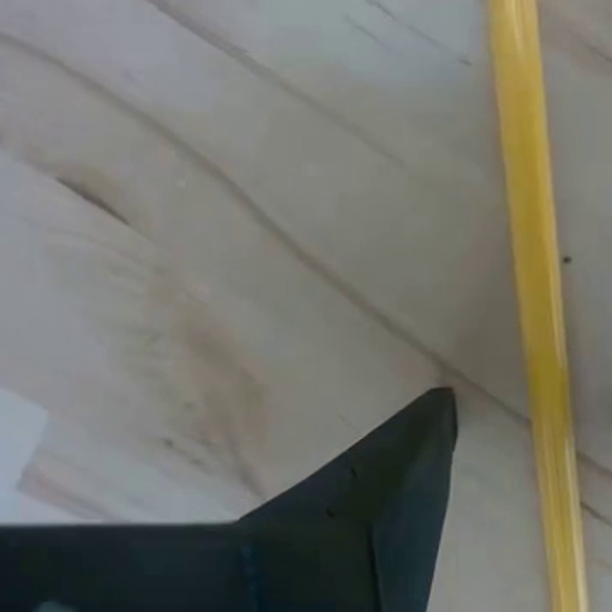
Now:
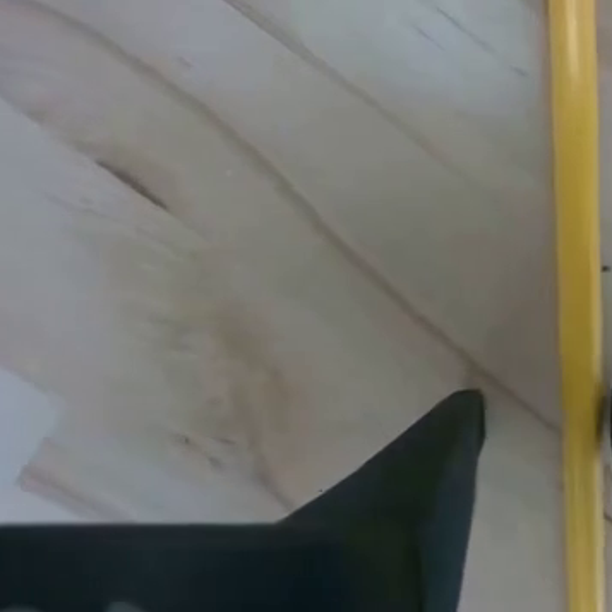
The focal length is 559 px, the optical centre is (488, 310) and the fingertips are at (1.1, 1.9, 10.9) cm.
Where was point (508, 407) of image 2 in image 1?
[480, 403]
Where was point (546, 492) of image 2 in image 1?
[520, 482]
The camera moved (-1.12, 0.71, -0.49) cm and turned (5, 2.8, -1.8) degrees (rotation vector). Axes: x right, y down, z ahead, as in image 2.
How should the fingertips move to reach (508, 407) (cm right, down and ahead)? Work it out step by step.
In image 1: (480, 403)
Lens distortion: small
With the camera's turn undone = (480, 403) rotated by (-5, -2.8, 1.8) degrees = (448, 454)
Shift in x = 448 − 508 = -60 px
Pixels from centre = 448 − 488 = -40 px
Depth = (focal length × move right − pixels from centre × move ahead) ÷ shift = (559 × (-1.12) − (-40) × (-0.49)) ÷ (-60) = (-626.08 − 19.6) ÷ (-60) = -645.68 ÷ (-60) = 10.8 cm
Right of the camera = (x − centre x) × depth ÷ focal length = (508 − 488) × 10.8 ÷ 559 = 0.4 cm
Down from the camera = (y − centre y) × depth ÷ focal length = (407 − 310) × 10.8 ÷ 559 = 1.9 cm
Offset = (right, down, depth) − fingertips = (0.4, 1.9, 10.8) − (1.1, 1.9, 10.9) = (-0.7, 0.0, -0.1) cm
Would the fingertips close on that exact spot? yes
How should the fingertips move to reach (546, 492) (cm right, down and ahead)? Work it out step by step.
In image 1: (520, 482)
Lens distortion: small
With the camera's turn undone = (520, 482) rotated by (-5, -2.8, 1.8) degrees = (487, 537)
Shift in x = 487 − 546 = -59 px
Pixels from centre = 487 − 488 = -1 px
Depth = (focal length × move right − pixels from centre × move ahead) ÷ shift = (559 × (-1.12) − (-1) × (-0.49)) ÷ (-59) = (-626.08 − 0.49) ÷ (-59) = -626.57 ÷ (-59) = 10.6 cm
Right of the camera = (x − centre x) × depth ÷ focal length = (546 − 488) × 10.6 ÷ 559 = 1.1 cm
Down from the camera = (y − centre y) × depth ÷ focal length = (492 − 310) × 10.6 ÷ 559 = 3.5 cm
Offset = (right, down, depth) − fingertips = (1.1, 3.5, 10.6) − (1.1, 1.9, 10.9) = (0.0, 1.6, -0.3) cm
Would the fingertips close on that exact spot? maybe
